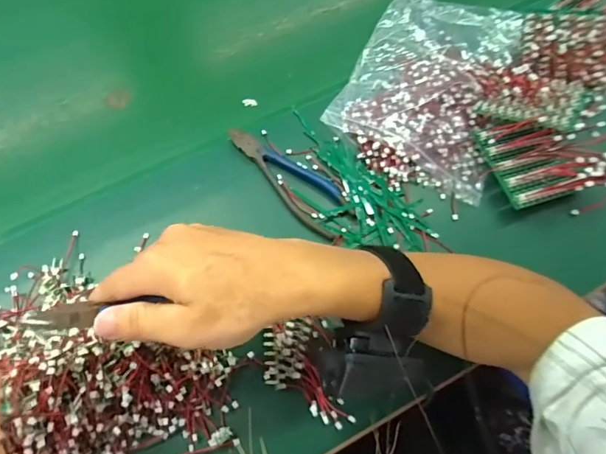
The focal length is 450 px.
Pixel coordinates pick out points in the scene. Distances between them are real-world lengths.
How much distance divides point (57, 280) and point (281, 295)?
0.246 m

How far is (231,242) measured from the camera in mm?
265

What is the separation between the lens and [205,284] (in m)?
0.245

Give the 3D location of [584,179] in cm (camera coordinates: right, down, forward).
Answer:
(25.3, -4.5, 42.8)

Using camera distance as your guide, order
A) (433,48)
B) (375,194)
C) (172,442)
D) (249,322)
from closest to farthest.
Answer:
(249,322), (172,442), (375,194), (433,48)

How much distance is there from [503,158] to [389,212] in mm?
124

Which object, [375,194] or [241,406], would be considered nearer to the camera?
[241,406]

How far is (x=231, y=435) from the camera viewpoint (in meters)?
0.362

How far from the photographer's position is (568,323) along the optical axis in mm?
328

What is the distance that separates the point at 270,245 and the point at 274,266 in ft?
0.056

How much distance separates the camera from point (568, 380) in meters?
0.309

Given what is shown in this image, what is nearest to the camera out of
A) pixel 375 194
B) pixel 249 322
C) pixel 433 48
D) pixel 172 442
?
pixel 249 322

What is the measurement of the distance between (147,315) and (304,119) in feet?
0.952

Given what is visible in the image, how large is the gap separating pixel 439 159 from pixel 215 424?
32.2 cm

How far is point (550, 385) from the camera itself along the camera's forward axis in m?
0.315

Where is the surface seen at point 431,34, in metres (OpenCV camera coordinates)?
(0.147, -0.224, 0.521)

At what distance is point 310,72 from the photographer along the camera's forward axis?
2.009ft

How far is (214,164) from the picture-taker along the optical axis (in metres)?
0.441

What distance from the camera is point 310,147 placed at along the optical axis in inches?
18.02

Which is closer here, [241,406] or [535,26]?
[241,406]

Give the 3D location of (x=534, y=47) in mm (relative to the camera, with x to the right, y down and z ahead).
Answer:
(234, -185, 471)

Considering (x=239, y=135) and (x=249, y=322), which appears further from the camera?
(x=239, y=135)

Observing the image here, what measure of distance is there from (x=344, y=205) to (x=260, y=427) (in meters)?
0.208
